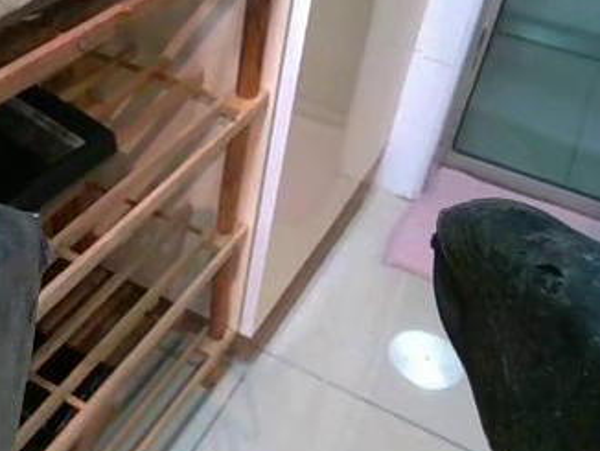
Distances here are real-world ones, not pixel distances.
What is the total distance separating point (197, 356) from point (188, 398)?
66 mm

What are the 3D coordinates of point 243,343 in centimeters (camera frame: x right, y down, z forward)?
(-8.6, 17.5, 109.5)

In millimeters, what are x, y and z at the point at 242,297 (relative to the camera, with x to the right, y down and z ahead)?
(-77, 94, 955)

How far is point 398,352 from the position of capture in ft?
3.72

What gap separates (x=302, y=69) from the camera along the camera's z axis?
0.76 m

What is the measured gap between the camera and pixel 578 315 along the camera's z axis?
0.242ft

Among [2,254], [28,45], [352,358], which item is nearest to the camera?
[2,254]

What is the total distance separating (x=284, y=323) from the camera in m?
1.14

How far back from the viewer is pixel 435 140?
1349 mm

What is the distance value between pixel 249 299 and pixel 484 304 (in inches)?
34.42

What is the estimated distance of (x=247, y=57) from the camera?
0.73 m

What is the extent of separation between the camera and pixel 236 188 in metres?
0.83

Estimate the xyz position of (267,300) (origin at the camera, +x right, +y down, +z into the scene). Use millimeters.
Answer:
(-46, 102, 990)

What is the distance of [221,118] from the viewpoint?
2.501 feet

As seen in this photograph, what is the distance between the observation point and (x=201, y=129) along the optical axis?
743mm

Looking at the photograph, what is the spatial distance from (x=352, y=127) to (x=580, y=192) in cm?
62.2

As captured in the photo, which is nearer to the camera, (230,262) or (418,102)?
(230,262)

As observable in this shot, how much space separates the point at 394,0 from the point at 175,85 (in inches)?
15.08

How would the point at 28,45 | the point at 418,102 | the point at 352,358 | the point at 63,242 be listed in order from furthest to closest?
the point at 418,102, the point at 352,358, the point at 63,242, the point at 28,45

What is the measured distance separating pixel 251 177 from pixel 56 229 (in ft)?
0.96

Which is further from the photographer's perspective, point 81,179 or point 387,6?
point 387,6

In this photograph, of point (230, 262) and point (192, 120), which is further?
point (230, 262)

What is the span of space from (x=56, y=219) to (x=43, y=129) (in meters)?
0.08
